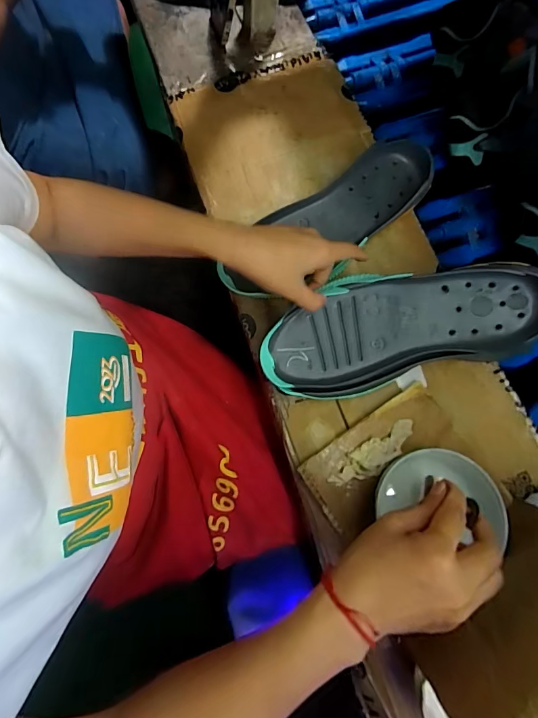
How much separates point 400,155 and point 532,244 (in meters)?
0.20

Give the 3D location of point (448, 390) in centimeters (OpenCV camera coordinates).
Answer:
(19.9, 2.8, 47.5)

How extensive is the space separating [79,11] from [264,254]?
859 millimetres

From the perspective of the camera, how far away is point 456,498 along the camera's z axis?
13.64 inches

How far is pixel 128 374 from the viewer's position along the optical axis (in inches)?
12.02

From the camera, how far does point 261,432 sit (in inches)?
19.97

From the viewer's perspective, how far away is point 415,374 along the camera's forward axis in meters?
0.46

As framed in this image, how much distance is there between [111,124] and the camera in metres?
0.64

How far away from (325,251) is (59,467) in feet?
0.89

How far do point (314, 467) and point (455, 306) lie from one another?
22.1cm

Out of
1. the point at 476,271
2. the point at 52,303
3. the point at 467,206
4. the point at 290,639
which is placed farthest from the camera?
the point at 467,206

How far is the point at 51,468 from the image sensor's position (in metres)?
0.24

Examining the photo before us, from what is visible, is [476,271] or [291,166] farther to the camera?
[291,166]

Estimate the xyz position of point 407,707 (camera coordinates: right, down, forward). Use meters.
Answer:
(0.126, 0.318, 0.438)

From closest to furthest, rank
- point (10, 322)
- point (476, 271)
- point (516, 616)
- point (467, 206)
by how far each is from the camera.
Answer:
point (10, 322)
point (516, 616)
point (476, 271)
point (467, 206)

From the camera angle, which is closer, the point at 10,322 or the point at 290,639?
the point at 10,322

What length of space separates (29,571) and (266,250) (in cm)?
27.3

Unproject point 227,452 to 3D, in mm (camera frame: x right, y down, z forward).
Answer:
(-52, 102, 479)

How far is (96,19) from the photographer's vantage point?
71.9 centimetres

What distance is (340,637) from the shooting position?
0.31m

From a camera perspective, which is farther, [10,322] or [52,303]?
[52,303]

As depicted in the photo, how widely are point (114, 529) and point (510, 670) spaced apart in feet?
0.90

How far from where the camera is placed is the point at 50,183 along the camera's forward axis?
0.34 metres
